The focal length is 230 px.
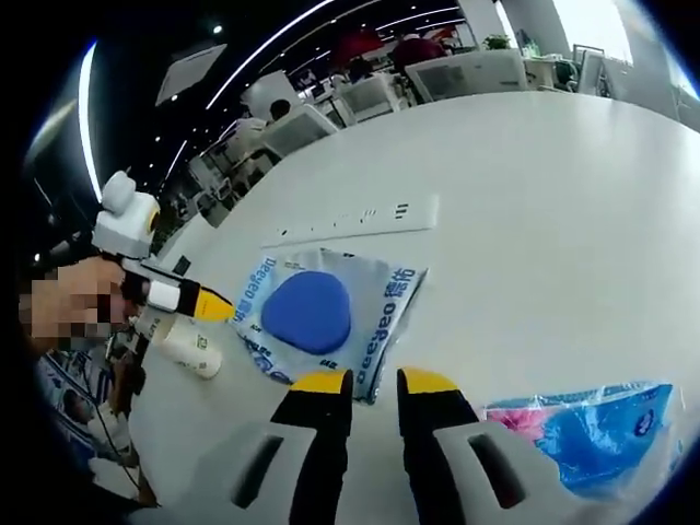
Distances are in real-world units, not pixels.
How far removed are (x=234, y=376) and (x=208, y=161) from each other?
5.566 meters

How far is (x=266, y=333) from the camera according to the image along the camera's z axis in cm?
20.8

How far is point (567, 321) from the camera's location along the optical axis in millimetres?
111

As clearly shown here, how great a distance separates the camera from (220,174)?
3.882 metres

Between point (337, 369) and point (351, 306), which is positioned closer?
point (337, 369)

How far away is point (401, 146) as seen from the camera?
40.0 cm

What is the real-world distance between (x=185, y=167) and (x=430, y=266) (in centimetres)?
590.7

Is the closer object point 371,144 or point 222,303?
point 222,303

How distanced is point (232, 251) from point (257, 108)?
4.919 metres

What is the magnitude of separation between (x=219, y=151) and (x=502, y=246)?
5.550 meters

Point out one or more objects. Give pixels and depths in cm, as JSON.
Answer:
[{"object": "paper cup", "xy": [188, 345], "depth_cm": 19.2}, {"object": "white power strip", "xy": [357, 221], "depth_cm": 28.7}, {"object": "pale blue wipes pack", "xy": [323, 311], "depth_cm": 19.1}]

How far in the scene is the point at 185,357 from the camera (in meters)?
0.187

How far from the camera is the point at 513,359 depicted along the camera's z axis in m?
0.117

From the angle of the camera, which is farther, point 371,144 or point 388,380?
point 371,144

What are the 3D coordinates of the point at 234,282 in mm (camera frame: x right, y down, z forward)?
(-232, 27, 347)

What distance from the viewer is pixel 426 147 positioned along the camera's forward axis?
1.166 ft

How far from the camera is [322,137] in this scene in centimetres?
82.9

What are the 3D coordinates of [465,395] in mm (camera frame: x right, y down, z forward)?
(58, 78, 118)
